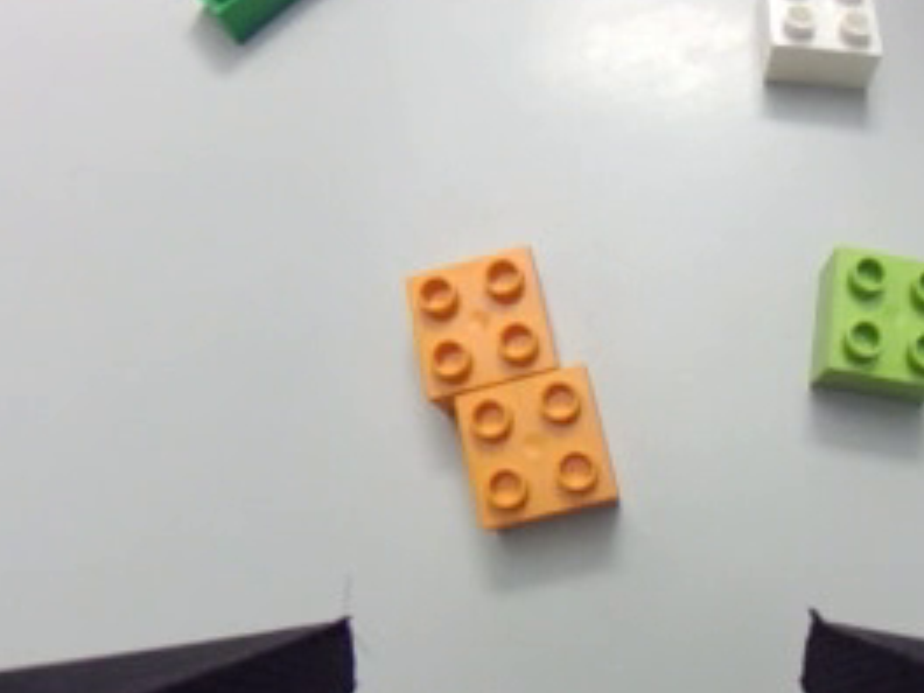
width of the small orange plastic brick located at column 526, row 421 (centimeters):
3.0
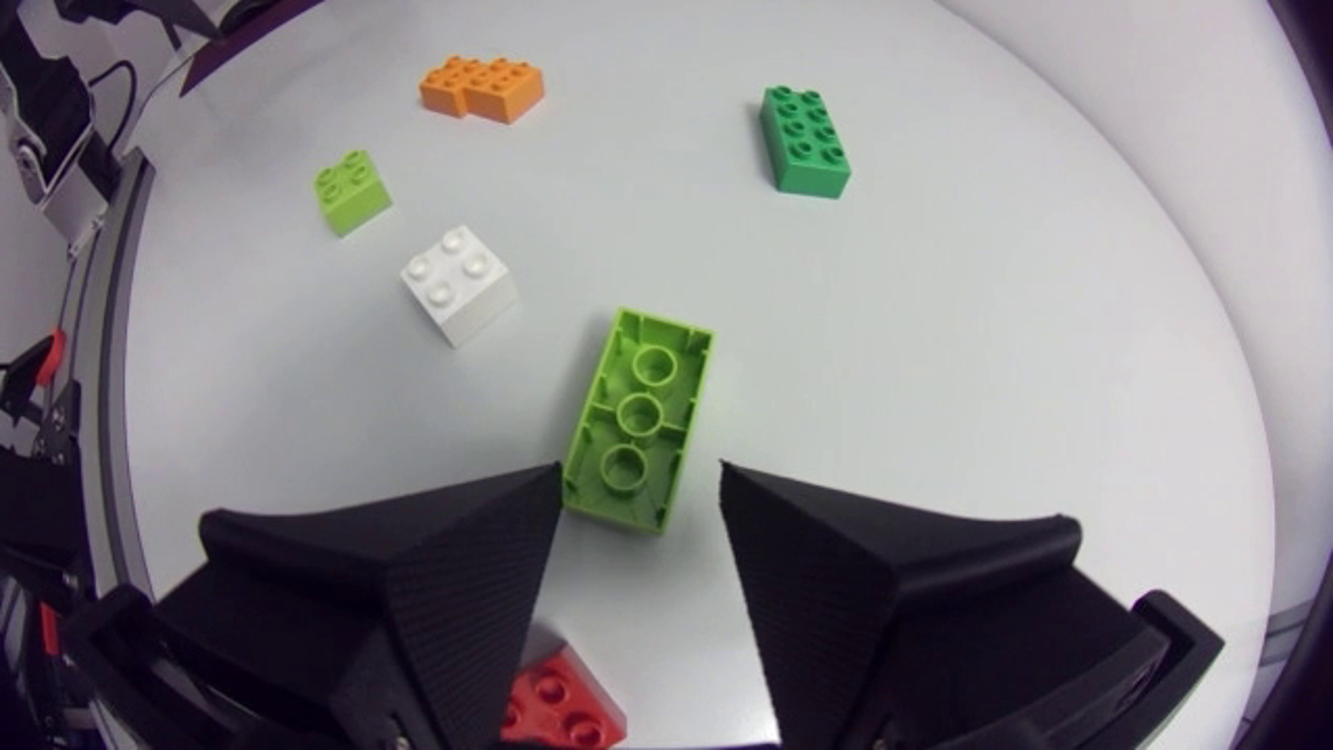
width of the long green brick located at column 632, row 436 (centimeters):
3.1
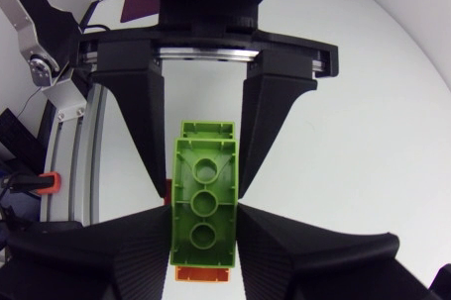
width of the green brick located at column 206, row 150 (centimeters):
3.4
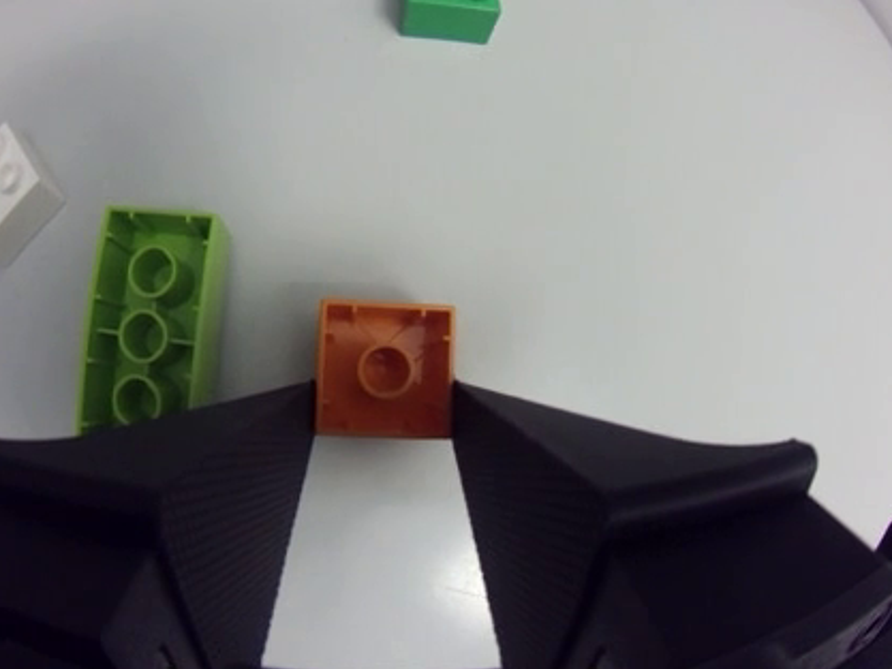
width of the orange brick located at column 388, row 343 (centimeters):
3.1
